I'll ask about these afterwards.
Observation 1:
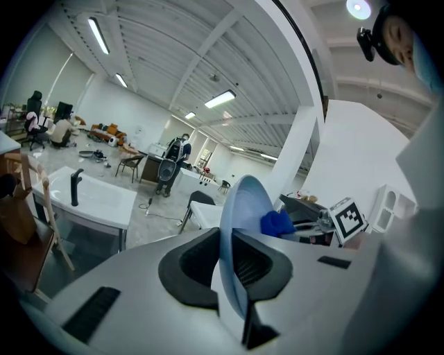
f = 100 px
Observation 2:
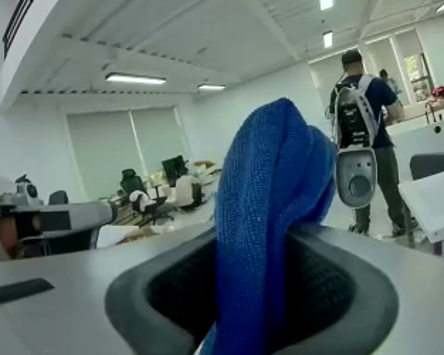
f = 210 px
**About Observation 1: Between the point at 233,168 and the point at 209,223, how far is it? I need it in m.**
4.36 meters or so.

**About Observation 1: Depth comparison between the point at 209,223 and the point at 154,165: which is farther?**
Farther: the point at 154,165

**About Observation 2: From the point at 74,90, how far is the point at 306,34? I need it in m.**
The distance is about 5.04 meters.

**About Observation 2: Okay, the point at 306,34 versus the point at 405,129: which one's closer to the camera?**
The point at 405,129 is nearer.

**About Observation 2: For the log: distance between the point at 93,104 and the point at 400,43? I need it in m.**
Straight line: 7.27 meters.

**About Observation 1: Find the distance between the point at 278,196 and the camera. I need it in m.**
Around 1.12 meters.

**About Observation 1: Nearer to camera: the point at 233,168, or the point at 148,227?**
the point at 148,227

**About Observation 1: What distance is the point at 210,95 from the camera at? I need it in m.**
Somewhere near 2.47 meters.

